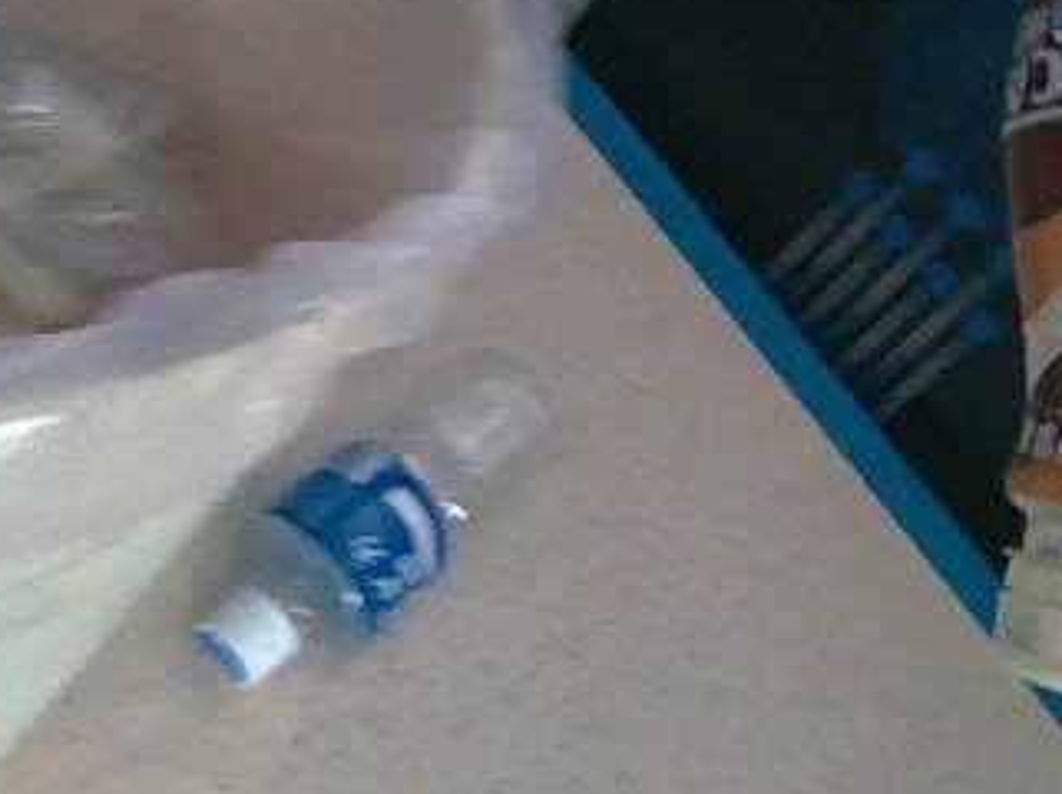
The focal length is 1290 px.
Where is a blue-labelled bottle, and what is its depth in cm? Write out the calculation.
Position in the image: (362, 537)
Edges: (221, 668), (534, 377)
Span in pixels = √((534 - 221)² + (668 - 377)²) = 427 px
Real span ≈ 16.3 cm
Distance = focal length · real span / span in pixels = 1290 · 16.3 / 427 = 49.2 cm
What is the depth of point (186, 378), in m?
0.160
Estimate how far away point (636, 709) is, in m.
0.549
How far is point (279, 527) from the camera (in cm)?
46.6
